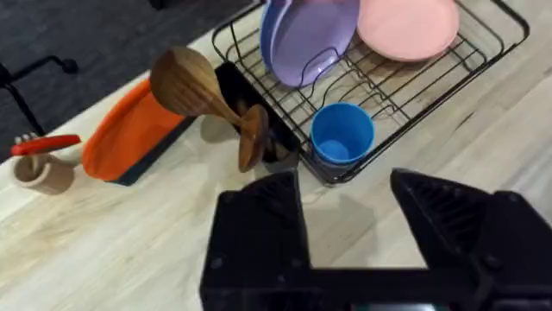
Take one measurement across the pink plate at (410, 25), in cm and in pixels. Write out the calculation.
Actual size ≈ 16.8 cm
Opposite edges: (357, 31), (457, 31)
Apparent size = 457 − 357 = 100 px
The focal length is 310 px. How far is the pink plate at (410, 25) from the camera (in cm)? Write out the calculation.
Distance from the camera = focal length × actual size / apparent size = 310 × 16.8 / 100 = 52.1 cm
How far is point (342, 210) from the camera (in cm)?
48.9
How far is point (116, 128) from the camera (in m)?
0.445
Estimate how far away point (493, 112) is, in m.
0.537
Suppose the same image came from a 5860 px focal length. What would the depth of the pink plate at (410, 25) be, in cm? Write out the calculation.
Distance from the camera = focal length × actual size / apparent size = 5860 × 16.8 / 100 = 984.5 cm
